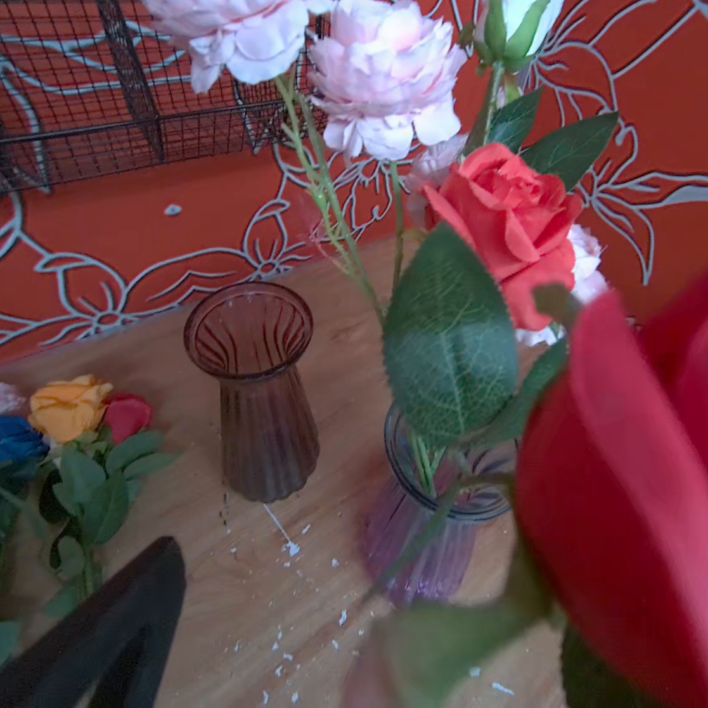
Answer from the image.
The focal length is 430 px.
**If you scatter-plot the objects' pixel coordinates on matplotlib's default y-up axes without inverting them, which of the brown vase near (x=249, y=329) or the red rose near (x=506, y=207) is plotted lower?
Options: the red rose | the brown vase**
the red rose

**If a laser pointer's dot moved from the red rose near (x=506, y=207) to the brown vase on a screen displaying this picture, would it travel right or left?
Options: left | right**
left

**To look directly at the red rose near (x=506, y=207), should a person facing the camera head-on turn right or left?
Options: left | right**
left

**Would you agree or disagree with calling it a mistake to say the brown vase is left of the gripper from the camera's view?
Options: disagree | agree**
disagree

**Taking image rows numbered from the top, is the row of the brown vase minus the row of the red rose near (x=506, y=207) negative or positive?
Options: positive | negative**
positive

